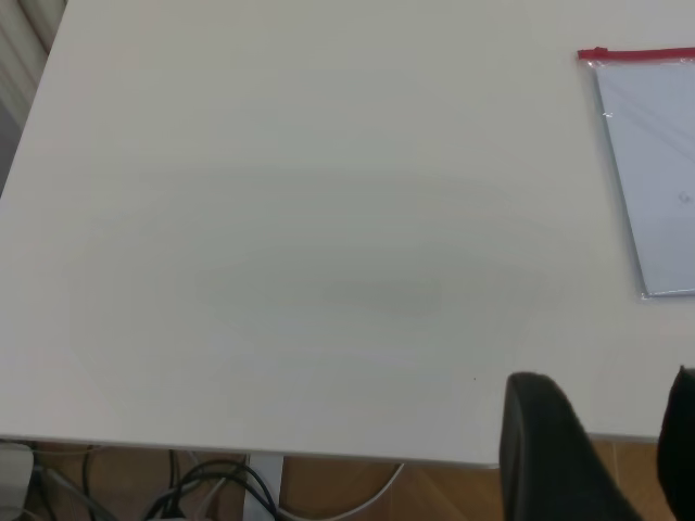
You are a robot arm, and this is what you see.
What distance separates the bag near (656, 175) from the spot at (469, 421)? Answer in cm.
25.4cm.
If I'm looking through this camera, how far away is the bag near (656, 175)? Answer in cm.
53.4cm.
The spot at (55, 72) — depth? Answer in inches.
23.4in.
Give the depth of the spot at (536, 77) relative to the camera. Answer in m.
0.579m.
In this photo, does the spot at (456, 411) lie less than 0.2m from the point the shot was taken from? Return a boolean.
False
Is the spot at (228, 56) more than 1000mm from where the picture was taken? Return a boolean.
False
